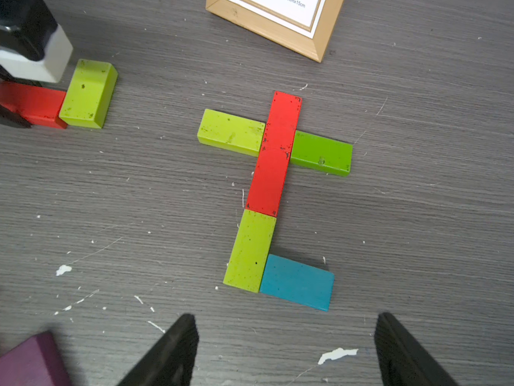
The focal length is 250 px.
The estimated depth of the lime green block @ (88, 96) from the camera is 9 in.
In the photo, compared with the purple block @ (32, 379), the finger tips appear higher.
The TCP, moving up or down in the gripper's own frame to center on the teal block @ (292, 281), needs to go 3 in down.
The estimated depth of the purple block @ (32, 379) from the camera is 7 in.
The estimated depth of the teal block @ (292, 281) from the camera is 8 in.
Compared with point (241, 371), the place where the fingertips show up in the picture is higher.
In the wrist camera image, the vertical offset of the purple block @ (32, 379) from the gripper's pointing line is 4 in down.
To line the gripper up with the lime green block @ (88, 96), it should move 7 in left and 2 in up.
